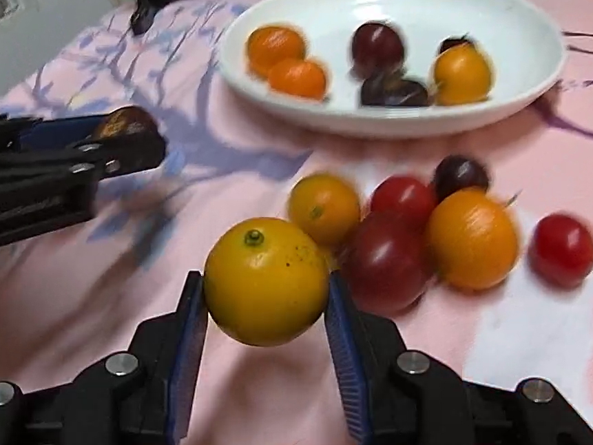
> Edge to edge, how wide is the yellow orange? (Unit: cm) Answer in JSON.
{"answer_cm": 3.3}
